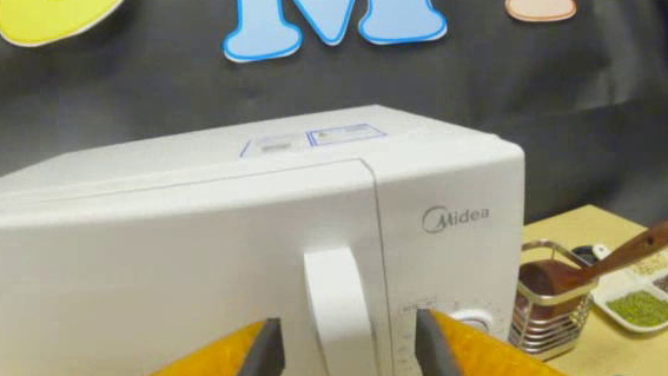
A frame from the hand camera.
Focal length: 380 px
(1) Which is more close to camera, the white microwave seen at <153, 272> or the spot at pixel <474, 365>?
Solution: spot at pixel <474, 365>
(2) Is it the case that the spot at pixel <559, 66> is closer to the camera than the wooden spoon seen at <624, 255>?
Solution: no
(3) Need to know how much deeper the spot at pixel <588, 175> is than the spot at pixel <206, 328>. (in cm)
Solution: 43.9
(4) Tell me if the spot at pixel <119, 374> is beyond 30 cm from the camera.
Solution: no
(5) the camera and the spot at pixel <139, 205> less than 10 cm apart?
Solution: no
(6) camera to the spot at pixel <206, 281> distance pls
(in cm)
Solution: 15.7
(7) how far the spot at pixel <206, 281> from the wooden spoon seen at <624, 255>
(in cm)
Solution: 28.4
